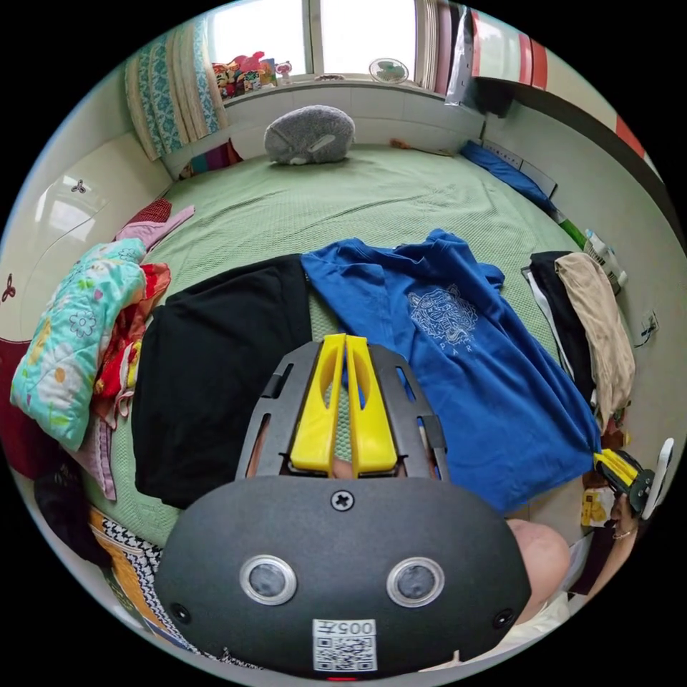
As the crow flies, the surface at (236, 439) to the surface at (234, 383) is 8.5 centimetres.
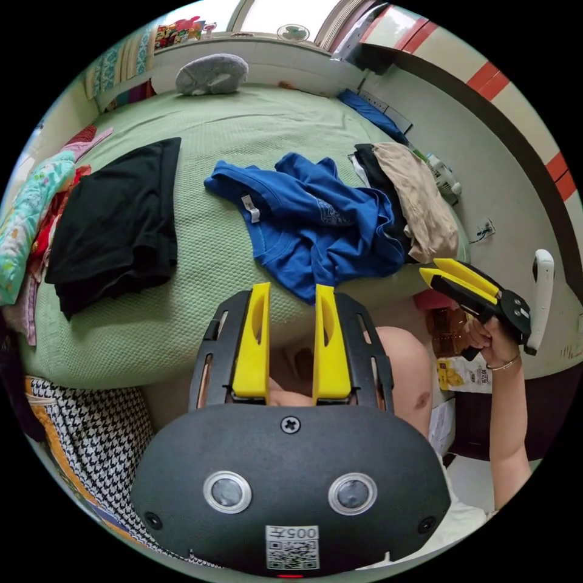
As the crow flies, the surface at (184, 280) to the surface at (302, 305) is 25.9 centimetres.
